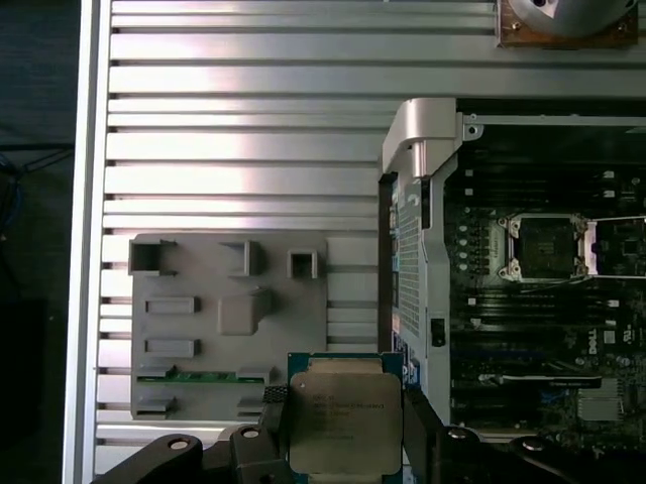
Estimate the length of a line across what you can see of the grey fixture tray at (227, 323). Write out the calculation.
Actual size ≈ 21.5 cm
Opposite edges: (133, 327), (325, 325)
Size in the image = √((325 - 133)² + (327 - 325)²) = 192 px
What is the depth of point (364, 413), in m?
0.150
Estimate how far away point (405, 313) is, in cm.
36.0
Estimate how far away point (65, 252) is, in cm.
130.1
